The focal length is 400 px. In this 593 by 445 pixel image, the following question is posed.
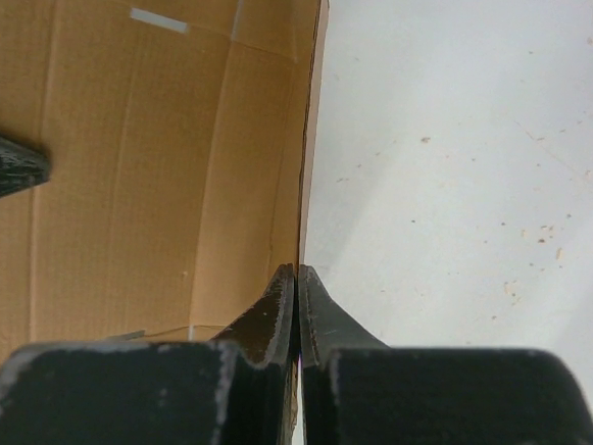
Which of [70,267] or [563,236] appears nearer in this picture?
[70,267]

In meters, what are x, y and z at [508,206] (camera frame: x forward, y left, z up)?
(0.302, -0.162, 0.012)

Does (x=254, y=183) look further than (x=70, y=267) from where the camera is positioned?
Yes

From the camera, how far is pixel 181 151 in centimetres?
23.5

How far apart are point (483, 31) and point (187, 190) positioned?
0.752ft

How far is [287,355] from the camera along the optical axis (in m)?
0.07

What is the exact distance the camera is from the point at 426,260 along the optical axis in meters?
0.30

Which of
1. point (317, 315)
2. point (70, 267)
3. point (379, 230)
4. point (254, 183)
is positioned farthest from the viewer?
point (379, 230)

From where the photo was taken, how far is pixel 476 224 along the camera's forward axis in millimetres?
299

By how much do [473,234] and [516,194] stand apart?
0.152 feet

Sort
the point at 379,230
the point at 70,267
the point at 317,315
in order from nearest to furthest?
the point at 317,315, the point at 70,267, the point at 379,230

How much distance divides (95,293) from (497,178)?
28.4 cm

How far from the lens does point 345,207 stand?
27.7 centimetres

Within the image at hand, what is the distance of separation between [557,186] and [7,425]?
36.2 centimetres

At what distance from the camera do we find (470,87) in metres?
0.28

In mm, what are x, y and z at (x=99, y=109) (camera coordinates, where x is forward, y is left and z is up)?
(203, 101, 58)

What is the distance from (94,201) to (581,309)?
1.261 feet

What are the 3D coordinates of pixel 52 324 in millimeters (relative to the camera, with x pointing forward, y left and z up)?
(221, 137, -57)

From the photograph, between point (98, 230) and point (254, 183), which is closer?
point (98, 230)

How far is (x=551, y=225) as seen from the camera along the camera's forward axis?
0.31 m

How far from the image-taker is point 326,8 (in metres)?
0.25

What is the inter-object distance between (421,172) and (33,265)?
24.6 centimetres

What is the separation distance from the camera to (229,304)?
0.27m
